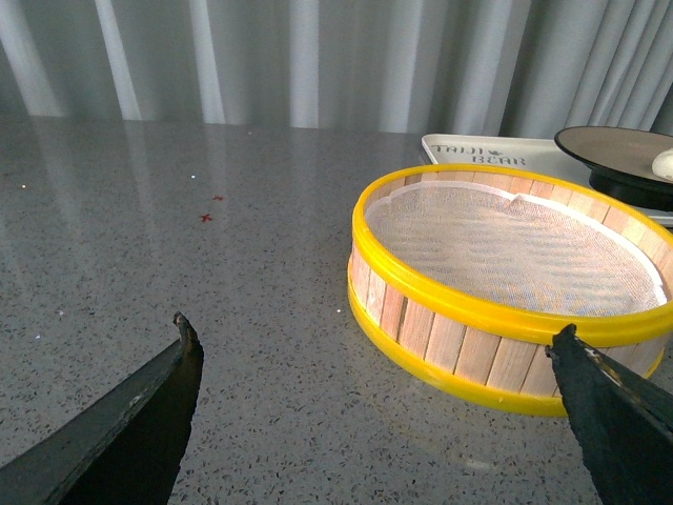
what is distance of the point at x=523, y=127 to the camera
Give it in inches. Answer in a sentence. The camera sees the point at x=523, y=127 at a depth of 28.4 in.
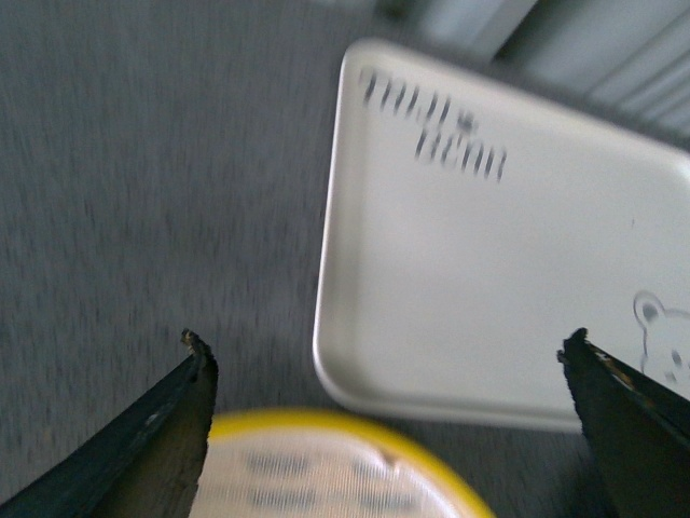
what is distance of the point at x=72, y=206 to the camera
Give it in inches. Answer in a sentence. The camera sees the point at x=72, y=206 at a depth of 9.2 in.
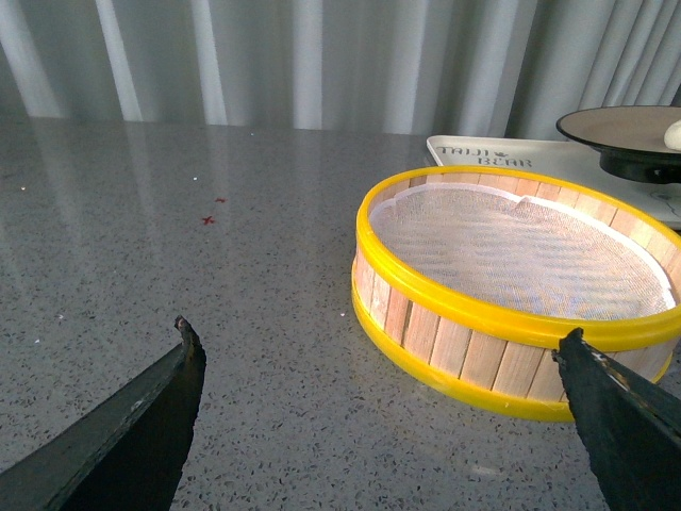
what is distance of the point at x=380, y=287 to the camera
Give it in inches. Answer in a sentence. The camera sees the point at x=380, y=287 at a depth of 10.2 in.
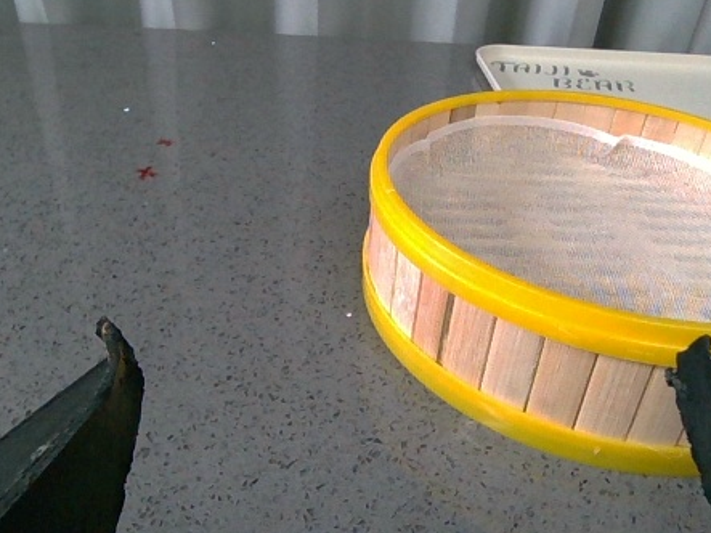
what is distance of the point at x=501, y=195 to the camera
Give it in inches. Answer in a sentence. The camera sees the point at x=501, y=195 at a depth of 14.0 in.
